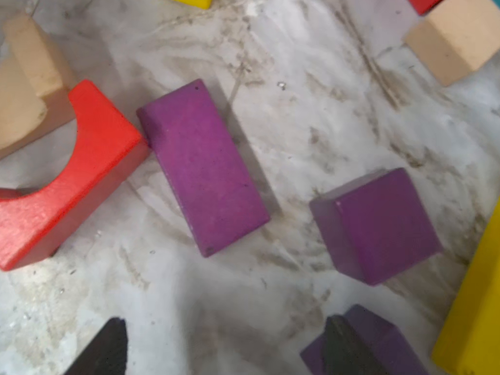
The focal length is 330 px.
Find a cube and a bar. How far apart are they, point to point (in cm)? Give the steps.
Cube: pixel (378, 225), depth ≈ 11.1 cm
Bar: pixel (204, 167), depth ≈ 12.5 cm
Offset across the image ≈ 6.3 cm
Depth offset = 12.5 - 11.1 = 1.4 cm
Distance = √(offset across the image² + depth offset²) = √(6.3² + 1.4²) = 6.5 cm
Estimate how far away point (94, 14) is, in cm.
14.6
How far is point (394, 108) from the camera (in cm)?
14.9
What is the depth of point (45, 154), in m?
0.135
